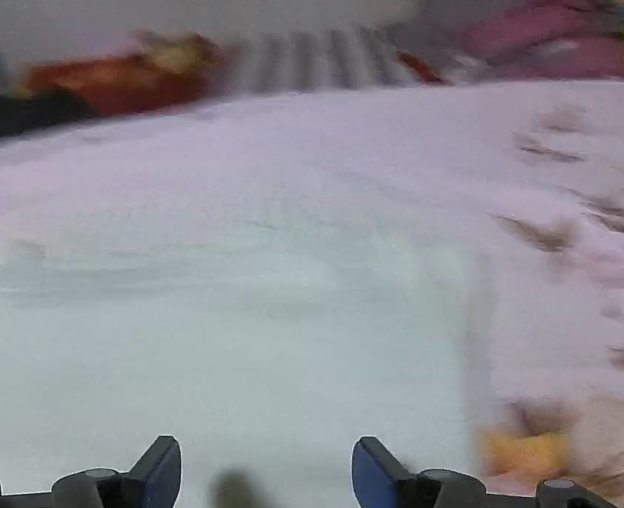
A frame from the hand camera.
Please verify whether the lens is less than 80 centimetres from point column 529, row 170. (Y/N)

Y.

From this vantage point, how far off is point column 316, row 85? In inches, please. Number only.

50.5

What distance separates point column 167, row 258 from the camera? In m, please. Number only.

0.314

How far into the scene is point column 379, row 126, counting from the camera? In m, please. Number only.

0.424

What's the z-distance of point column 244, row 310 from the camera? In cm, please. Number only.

26.6

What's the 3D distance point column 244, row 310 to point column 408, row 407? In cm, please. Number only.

9.8

